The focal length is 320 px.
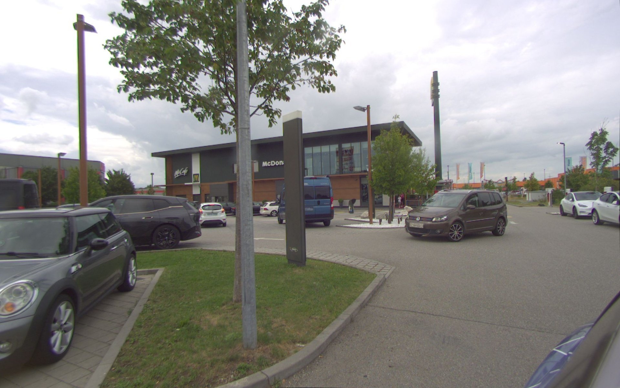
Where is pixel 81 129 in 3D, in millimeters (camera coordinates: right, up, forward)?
(-5534, 1449, 7897)

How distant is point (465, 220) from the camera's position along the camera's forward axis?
10412mm

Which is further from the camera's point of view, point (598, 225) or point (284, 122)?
point (598, 225)

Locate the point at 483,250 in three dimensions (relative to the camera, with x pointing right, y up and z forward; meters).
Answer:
(4.66, -1.52, 8.42)

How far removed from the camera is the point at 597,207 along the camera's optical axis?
16.2 m

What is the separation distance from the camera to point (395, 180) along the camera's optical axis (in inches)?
607

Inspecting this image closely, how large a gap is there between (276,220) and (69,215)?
1896 cm

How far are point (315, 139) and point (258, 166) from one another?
38.9m

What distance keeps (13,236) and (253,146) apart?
3917mm

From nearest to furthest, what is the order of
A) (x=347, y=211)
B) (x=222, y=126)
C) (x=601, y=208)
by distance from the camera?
(x=222, y=126) → (x=601, y=208) → (x=347, y=211)

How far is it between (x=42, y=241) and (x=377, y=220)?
15363 millimetres

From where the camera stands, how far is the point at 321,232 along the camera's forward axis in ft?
44.3

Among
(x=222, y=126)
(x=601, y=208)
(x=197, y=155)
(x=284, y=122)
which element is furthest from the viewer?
(x=197, y=155)

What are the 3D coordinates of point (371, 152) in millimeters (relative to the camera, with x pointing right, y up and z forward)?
(3324, 1860, 16338)

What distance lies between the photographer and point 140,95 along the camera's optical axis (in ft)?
12.8

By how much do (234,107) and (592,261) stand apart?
806cm

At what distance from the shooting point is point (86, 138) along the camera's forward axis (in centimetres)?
801

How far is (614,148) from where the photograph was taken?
76.9 ft

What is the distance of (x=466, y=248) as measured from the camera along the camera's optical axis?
345 inches

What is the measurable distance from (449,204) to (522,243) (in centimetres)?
230

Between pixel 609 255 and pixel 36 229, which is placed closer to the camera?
pixel 36 229

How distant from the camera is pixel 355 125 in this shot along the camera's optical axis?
37254 mm

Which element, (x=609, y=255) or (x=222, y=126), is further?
(x=609, y=255)
